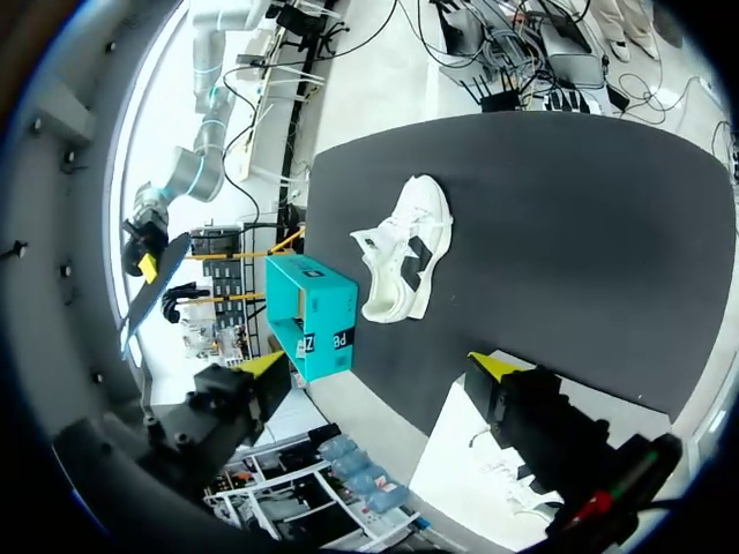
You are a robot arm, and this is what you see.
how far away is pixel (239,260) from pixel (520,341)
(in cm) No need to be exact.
Just about 297 centimetres.
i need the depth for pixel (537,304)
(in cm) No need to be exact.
It's about 31 centimetres away.
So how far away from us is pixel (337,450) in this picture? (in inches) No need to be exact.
Maybe 84 inches.
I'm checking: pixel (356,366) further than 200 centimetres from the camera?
No.
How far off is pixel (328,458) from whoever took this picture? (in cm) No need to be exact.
Estimated at 203 centimetres.
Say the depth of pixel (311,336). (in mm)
602 millimetres or so.
